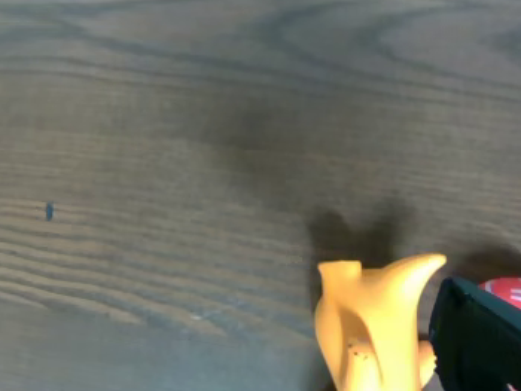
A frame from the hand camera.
Quick one: fingertip distance to the yellow toy, in centimeters?
21cm.
If the gripper moves 6cm in the direction it points, is it still short of the red lettered ball, or not? Yes or no?
Yes.
How far does the red lettered ball sit to either side of the jaws, in centimeters?
19cm to the right.
